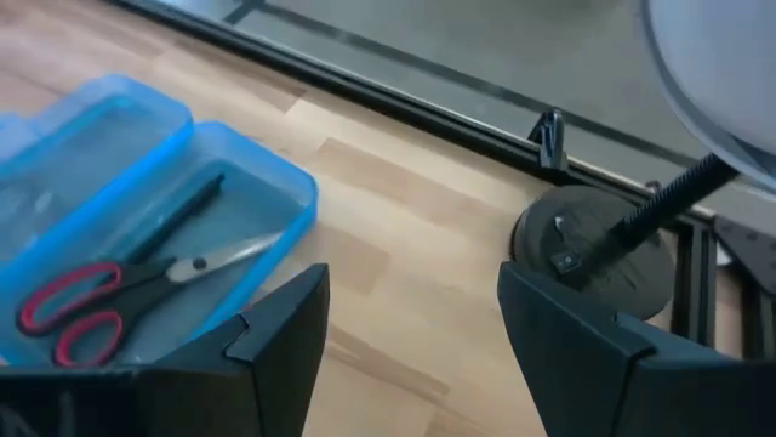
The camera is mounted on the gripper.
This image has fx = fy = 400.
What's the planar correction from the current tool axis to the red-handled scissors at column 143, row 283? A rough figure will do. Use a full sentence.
The alignment correction needed for the red-handled scissors at column 143, row 283 in the gripper's own frame is 19 cm to the left and 9 cm down.
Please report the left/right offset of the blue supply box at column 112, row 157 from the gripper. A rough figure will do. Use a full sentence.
The arm's lateral step to align the jaws with the blue supply box at column 112, row 157 is 27 cm to the left.
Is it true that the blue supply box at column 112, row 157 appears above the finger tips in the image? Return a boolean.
True.
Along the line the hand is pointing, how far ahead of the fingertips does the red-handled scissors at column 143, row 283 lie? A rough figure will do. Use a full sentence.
The remaining forward travel before the fingers are even with the red-handled scissors at column 143, row 283 is 16 cm.
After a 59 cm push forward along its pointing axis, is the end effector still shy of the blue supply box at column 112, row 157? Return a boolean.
False
